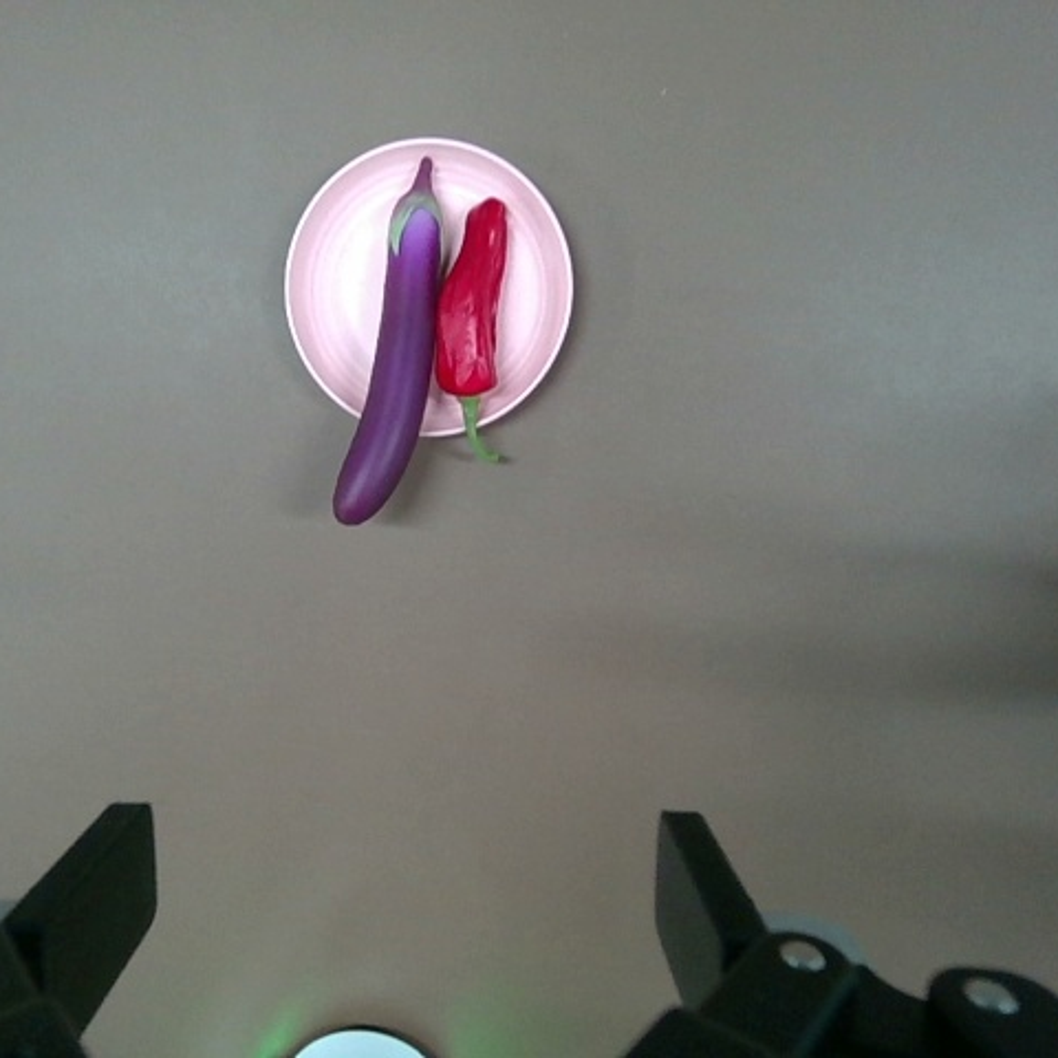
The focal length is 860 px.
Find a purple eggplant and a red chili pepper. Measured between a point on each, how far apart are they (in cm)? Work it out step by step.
Purple eggplant: pixel (389, 430), depth ≈ 55.6 cm
Red chili pepper: pixel (466, 331), depth ≈ 56.5 cm
Gap across the image ≈ 8.4 cm
Depth gap = 56.5 − 55.6 = 0.9 cm
Distance = √(gap across the image² + depth gap²) = √(8.4² + 0.9²) = 8.4 cm
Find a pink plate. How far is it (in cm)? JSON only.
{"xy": [338, 241], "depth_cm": 59.5}
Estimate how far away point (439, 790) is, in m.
0.676
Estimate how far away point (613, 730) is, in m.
0.658
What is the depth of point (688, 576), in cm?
63.3
